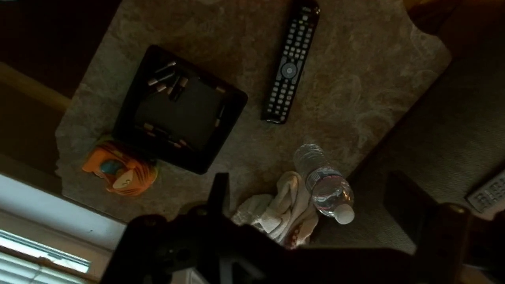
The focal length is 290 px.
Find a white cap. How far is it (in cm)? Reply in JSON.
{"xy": [344, 212], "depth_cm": 41.3}
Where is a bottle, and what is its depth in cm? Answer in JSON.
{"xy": [328, 187], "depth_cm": 44.7}
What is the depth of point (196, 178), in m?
0.579
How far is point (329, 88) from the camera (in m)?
0.538
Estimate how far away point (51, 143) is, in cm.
76.3
